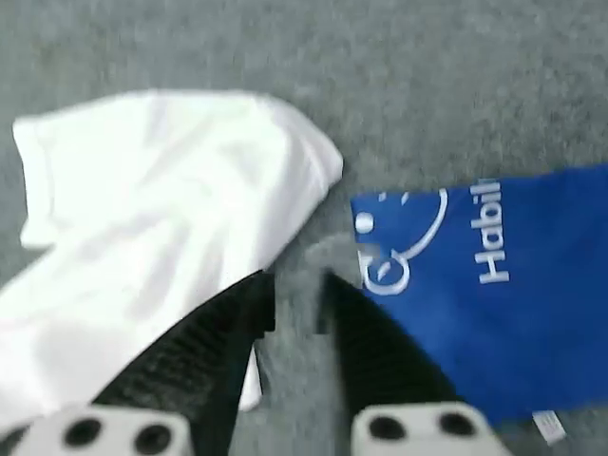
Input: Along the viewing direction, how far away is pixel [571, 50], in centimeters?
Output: Around 30 centimeters.
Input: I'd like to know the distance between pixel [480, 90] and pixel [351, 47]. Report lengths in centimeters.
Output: Somewhere around 9 centimeters.
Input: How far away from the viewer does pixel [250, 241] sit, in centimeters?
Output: Looks like 29 centimeters.
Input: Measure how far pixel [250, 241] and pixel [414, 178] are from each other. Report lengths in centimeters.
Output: Close to 12 centimeters.
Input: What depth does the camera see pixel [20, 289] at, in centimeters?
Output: Roughly 30 centimeters.
